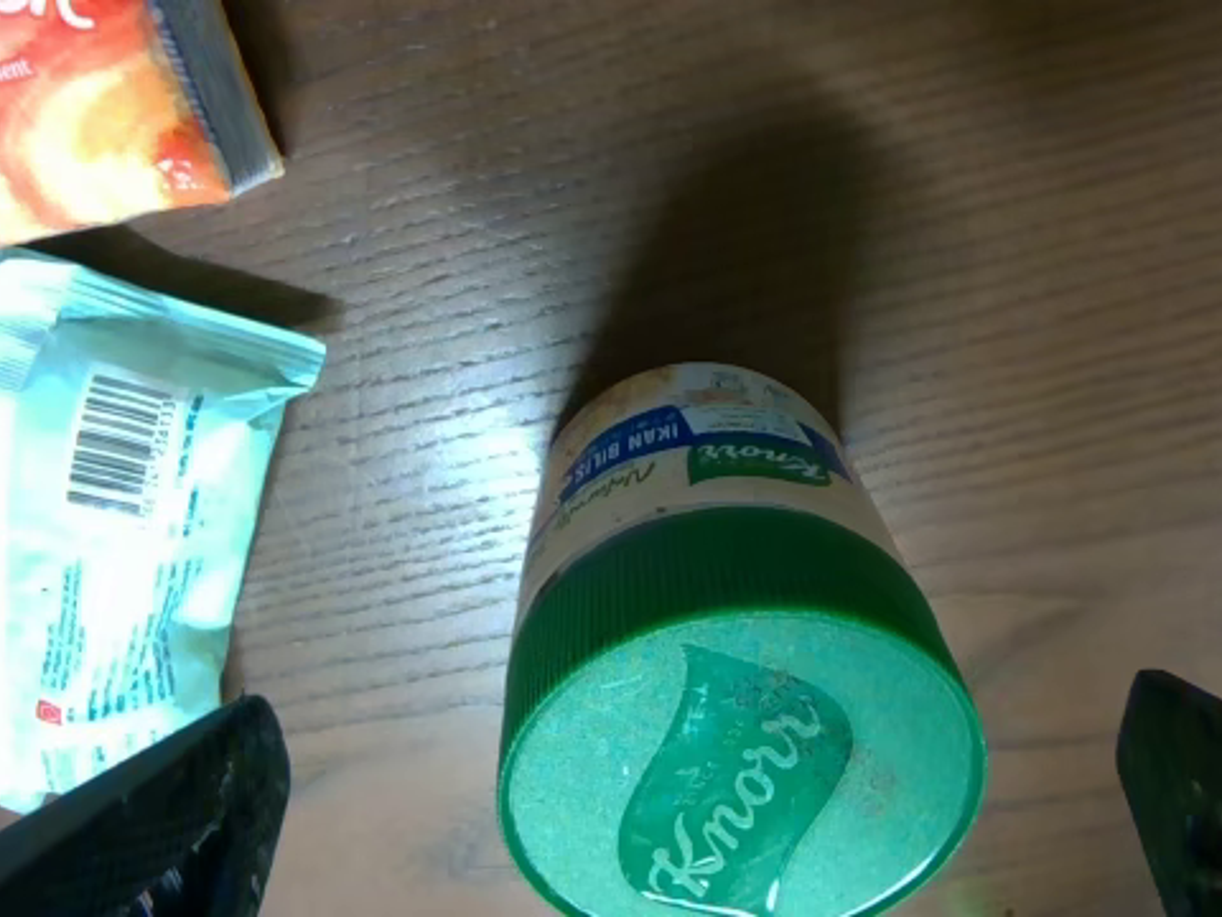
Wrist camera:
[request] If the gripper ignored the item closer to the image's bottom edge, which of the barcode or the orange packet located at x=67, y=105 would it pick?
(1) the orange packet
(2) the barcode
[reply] (1)
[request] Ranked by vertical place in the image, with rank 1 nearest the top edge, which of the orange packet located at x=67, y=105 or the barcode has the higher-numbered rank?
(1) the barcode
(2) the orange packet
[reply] (1)
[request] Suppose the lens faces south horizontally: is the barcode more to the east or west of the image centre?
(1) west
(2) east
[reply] (2)
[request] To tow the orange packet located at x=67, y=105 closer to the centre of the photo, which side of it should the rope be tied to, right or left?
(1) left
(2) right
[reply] (2)
